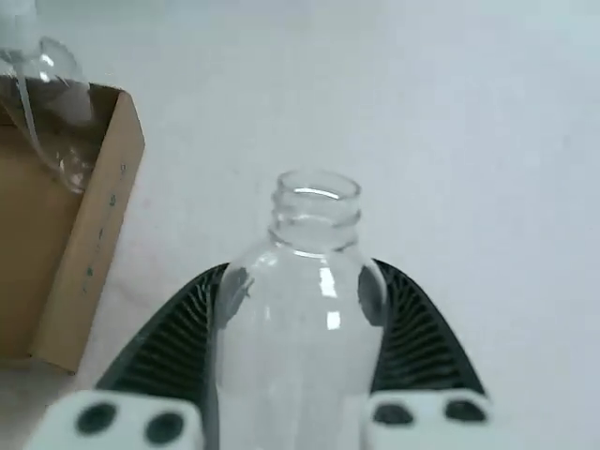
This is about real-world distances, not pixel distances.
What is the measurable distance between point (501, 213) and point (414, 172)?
8.0 cm

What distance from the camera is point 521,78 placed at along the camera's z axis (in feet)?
1.483

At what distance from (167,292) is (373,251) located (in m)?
0.153

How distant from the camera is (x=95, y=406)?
0.078m

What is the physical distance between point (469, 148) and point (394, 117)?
2.95 inches

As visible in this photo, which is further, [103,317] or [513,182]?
[513,182]

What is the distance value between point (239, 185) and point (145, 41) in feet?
0.616

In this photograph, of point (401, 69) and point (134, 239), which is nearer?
point (134, 239)

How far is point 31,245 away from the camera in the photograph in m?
0.293

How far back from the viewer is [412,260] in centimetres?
32.6

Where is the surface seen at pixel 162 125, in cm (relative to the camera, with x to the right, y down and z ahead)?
(-12.2, -8.5, 35.8)

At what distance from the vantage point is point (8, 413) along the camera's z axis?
9.37 inches

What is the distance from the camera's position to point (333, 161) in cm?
36.4

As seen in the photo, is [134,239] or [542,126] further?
[542,126]

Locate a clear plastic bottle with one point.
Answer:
[317, 220]

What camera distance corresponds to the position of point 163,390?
87 mm

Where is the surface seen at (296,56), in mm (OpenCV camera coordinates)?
(-11, -168, 421)

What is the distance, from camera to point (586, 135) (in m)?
0.424
